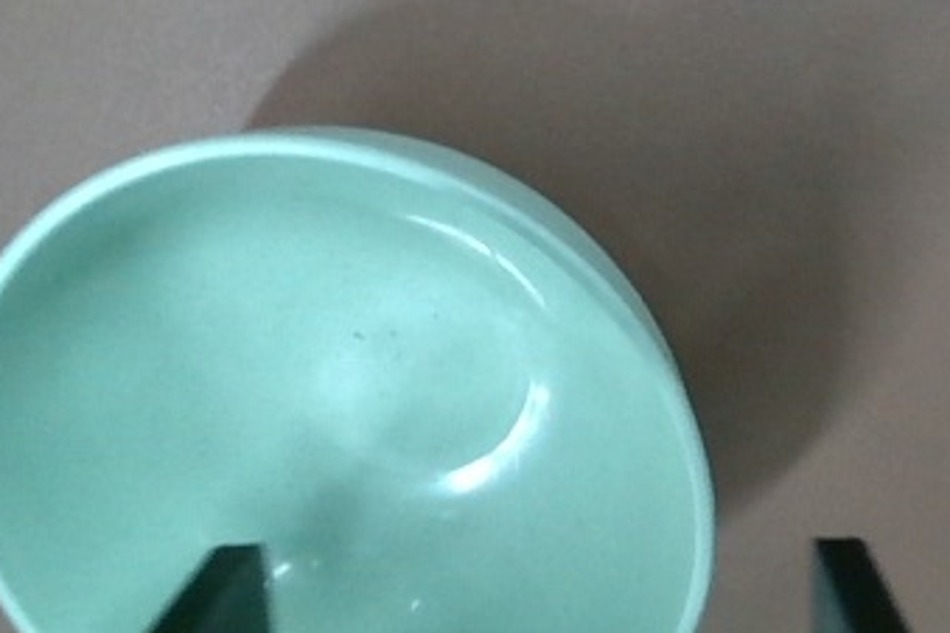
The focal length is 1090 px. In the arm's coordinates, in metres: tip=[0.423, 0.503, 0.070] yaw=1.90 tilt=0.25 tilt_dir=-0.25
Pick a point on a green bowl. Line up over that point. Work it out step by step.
Green bowl: at (329, 446)
Spot straight below the gripper: (591, 401)
Gap right in the image ≈ -0.056 m
Gap up in the image ≈ -0.016 m
Image right, in the arm's axes = (cos(yaw), sin(yaw)) = (cos(1.90), sin(1.90)) = (-0.323, 0.946)
Image up, in the arm's axes = (-sin(yaw), cos(yaw)) = (-0.946, -0.323)
Move = gap right × image right + gap up × image up = -0.056 × (-0.323, 0.946) + (-0.016) × (-0.946, -0.323) = (0.033, -0.048) m
Target = tip + move = (0.423, 0.503) + (0.033, -0.048) = (0.456, 0.455) m
Distance to move = √(0.033² + (-0.048)²) = 0.058 m
Already lined up (within 0.02 m)? 0.058 ≥ 0.02, so no
